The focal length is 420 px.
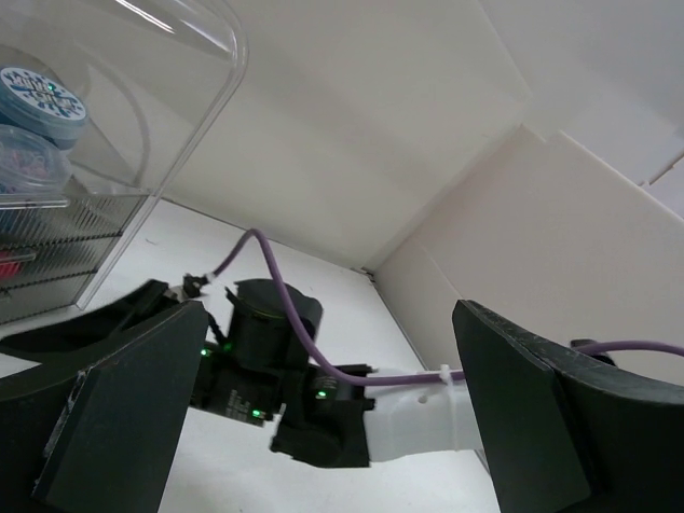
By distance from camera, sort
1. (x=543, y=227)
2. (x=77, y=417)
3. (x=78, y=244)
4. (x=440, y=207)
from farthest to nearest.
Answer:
(x=440, y=207)
(x=543, y=227)
(x=78, y=244)
(x=77, y=417)

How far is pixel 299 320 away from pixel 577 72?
91.2cm

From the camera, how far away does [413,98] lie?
0.78 m

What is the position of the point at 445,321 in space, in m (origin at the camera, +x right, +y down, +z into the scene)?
(0.238, 0.151, 0.971)

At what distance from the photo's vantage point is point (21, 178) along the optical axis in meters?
0.26

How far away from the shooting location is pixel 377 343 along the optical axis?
83.5 cm

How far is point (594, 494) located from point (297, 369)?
0.799 ft

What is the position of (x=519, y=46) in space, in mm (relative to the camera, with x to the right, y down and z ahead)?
(333, -393, 788)

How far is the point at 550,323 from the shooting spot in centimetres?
82.0

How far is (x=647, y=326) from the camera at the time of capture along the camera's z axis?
71.1cm

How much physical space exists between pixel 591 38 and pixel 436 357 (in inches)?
28.98

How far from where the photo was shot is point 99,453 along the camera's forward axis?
86 mm

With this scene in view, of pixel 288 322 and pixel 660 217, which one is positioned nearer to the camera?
pixel 288 322

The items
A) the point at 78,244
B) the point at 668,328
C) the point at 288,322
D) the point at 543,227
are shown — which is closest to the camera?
the point at 288,322

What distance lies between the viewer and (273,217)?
84.6 centimetres

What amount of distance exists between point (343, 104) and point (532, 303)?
540 mm

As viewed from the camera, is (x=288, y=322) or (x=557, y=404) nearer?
(x=557, y=404)

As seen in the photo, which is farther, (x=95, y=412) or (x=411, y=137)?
(x=411, y=137)

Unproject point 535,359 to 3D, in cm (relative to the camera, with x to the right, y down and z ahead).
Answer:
(4.1, 2.2, 8.9)

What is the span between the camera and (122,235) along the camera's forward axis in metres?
0.36

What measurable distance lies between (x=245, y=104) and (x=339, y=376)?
506mm

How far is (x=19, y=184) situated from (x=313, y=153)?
0.56m

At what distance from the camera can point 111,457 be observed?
0.09 meters
